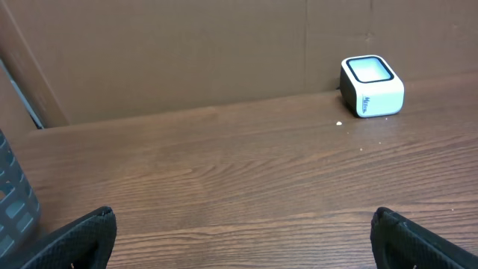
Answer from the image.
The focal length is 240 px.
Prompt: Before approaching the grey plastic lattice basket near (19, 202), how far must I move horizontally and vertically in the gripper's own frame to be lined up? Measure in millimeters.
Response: left: 251, then down: 116

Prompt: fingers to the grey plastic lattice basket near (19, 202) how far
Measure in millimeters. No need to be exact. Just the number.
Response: 310

